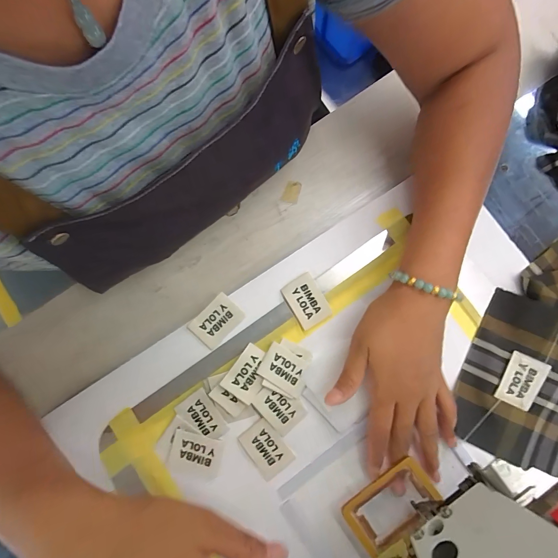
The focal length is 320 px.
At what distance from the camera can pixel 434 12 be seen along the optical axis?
10.13 inches

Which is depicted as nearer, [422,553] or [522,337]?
[422,553]

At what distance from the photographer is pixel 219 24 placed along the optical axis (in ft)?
0.62

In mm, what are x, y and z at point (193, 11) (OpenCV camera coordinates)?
(-48, -152, 179)

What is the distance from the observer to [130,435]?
302 mm

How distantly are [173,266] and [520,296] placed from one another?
357mm

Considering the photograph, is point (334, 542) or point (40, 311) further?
point (40, 311)

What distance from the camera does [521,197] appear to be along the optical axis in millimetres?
333

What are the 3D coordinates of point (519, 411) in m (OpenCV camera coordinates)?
(0.232, 0.128, 0.306)

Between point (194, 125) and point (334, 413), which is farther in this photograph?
point (334, 413)

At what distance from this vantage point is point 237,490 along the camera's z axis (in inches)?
11.60

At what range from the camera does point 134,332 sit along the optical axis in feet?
1.09

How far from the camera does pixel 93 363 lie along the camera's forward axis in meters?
0.32

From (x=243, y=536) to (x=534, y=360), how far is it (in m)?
0.30

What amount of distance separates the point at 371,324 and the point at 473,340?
0.12 meters

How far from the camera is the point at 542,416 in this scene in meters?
0.31

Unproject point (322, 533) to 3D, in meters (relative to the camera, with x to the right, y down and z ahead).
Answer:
(0.041, 0.238, 0.296)

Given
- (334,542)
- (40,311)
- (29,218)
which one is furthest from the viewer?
(40,311)

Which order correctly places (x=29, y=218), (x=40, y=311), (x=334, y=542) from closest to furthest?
1. (x=29, y=218)
2. (x=334, y=542)
3. (x=40, y=311)

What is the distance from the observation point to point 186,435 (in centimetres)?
30.1

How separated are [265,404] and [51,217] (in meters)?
0.23

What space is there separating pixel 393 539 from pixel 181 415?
0.716 ft

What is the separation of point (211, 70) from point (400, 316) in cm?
22.6
